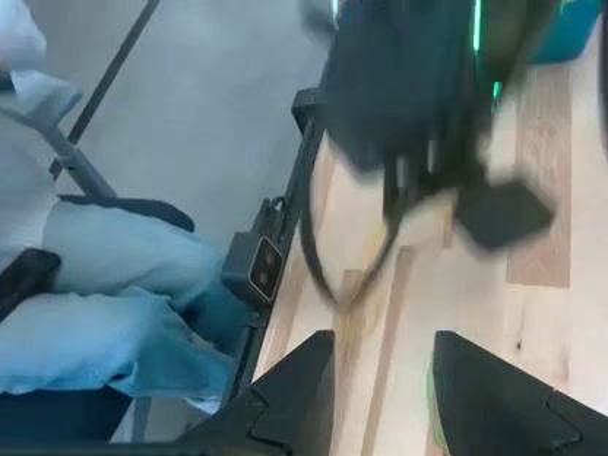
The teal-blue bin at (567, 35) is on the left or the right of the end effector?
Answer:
right
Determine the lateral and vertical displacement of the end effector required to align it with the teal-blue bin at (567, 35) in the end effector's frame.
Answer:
right 0.195 metres, up 0.101 metres
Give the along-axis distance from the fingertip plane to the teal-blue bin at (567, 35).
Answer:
0.379 metres
